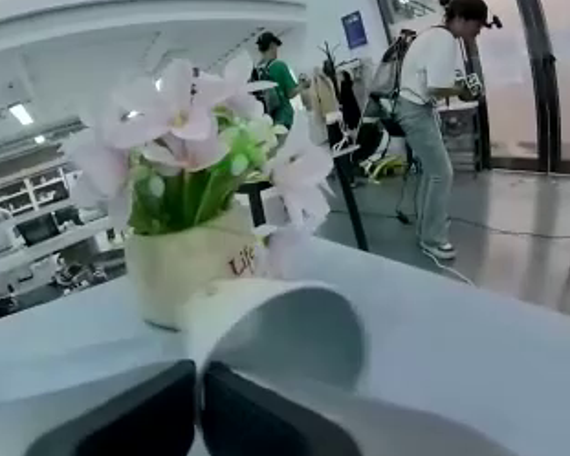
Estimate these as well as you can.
**Question:** Pixel 244,4 vs pixel 70,277: how much deeper into the scene is the first in feet? A rough figure will do.
**Answer:** 3

**Question:** Report the depth value at pixel 132,44. Give it in feet. A rough figure will do.
**Answer:** 10

**Question:** Going by depth from the camera, is pixel 19,94 the nearer one relative to pixel 44,152?
**Answer:** Yes.

**Question:** I'm checking: pixel 77,242 further than 3.6ft from the camera?
**Answer:** Yes.

**Question:** Kindly provide the distance between pixel 44,152 and pixel 52,10. Give it in feet. A rough figure will do.
**Answer:** 16

**Question:** How far away does pixel 52,10 sit from the point where this was shot in feet? A rough figure will do.
**Answer:** 5

